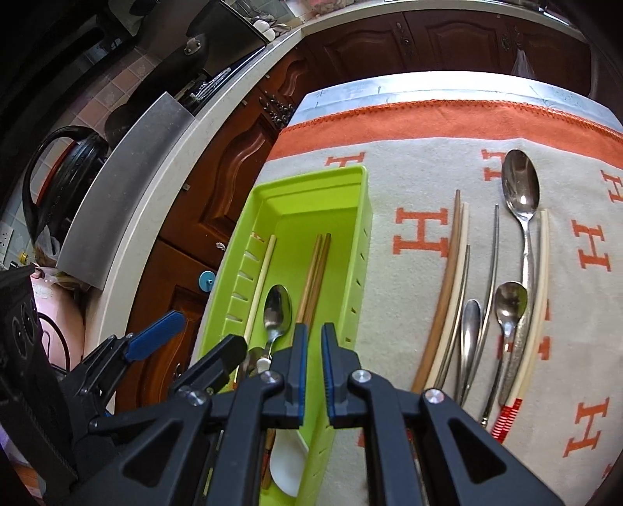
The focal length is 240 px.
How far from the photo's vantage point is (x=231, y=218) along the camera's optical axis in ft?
1.410

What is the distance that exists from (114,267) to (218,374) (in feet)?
0.905

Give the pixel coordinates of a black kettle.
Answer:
(62, 175)

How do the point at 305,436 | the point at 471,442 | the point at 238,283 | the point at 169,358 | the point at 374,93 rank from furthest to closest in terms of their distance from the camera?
the point at 169,358 → the point at 374,93 → the point at 238,283 → the point at 305,436 → the point at 471,442

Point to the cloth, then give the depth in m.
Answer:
[421,233], 0.177 m

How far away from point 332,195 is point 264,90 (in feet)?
1.476

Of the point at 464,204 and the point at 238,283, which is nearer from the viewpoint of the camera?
the point at 464,204

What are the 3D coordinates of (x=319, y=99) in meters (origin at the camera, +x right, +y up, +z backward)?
(0.013, 0.307, -0.354)

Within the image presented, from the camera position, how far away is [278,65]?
0.464m

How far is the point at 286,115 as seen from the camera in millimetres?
518

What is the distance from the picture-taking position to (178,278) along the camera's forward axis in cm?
33.8

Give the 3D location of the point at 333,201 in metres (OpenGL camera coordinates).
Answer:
(0.020, 0.062, -0.216)

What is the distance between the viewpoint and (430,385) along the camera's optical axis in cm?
13.0

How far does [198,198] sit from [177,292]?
0.160 metres

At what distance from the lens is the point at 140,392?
0.267 meters

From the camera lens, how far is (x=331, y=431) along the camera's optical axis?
135 mm

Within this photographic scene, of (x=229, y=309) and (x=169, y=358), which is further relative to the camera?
(x=169, y=358)

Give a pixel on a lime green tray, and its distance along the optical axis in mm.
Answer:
(361,217), 157 mm

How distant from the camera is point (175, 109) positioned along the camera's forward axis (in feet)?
1.021

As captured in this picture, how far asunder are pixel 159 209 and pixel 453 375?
1.243 feet
